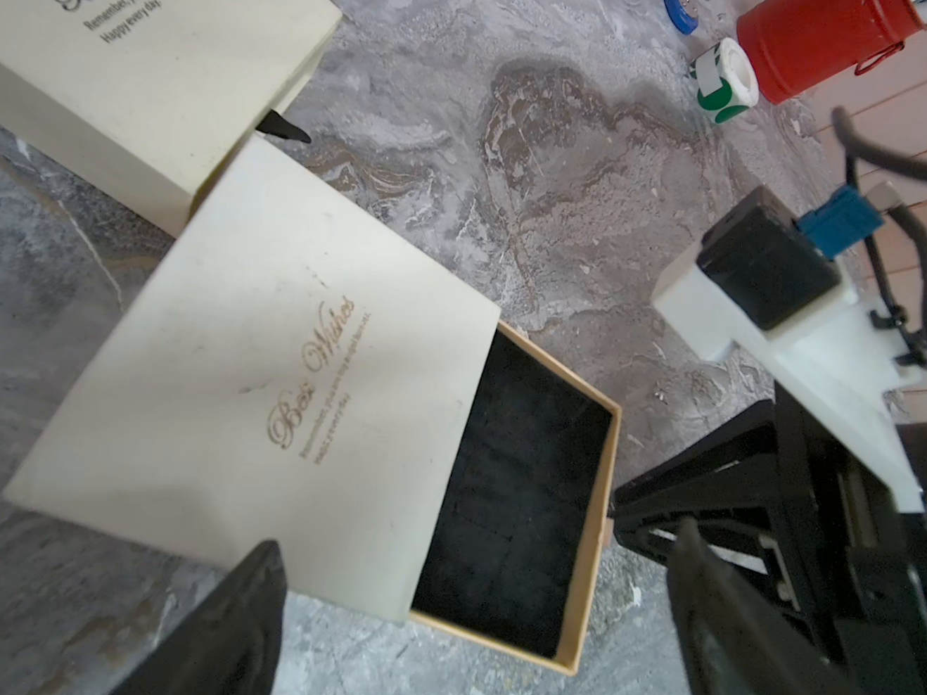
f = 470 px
I need the distance between the fingertips and the jewelry box at (253, 380).
Answer:
2.5 inches
